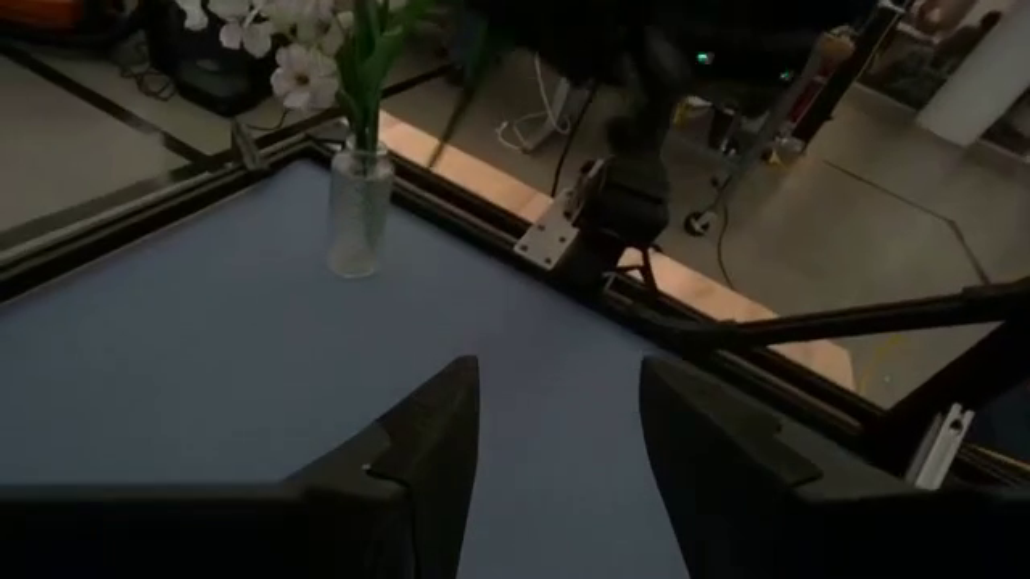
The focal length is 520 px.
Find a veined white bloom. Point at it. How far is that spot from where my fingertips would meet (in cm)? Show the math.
Where the fingertips would meet: pixel (566, 385), depth ~ 11.0 cm
Veined white bloom: pixel (306, 82), depth ~ 30.7 cm
Ahead = object depth - fingertip depth = 30.7 - 11.0 = 19.7 cm
Right of the fingertips ~ -13.6 cm
Down from the fingertips ~ -14.5 cm
Distance = sqrt(ahead**2 + right**2 + down**2) = sqrt(19.7**2 + (-13.6)**2 + (-14.5)**2) = 28.0 cm
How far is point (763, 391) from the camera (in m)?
0.558
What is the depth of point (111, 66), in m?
2.157
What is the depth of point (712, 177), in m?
3.169
